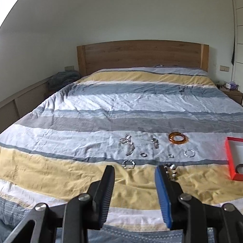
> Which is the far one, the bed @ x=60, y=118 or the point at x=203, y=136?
The bed @ x=60, y=118
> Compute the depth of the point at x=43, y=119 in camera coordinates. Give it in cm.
83.4cm
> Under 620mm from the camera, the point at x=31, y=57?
Nope
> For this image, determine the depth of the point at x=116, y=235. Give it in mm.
255mm
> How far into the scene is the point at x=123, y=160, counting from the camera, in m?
0.501m
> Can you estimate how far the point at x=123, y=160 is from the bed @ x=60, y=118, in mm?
535mm
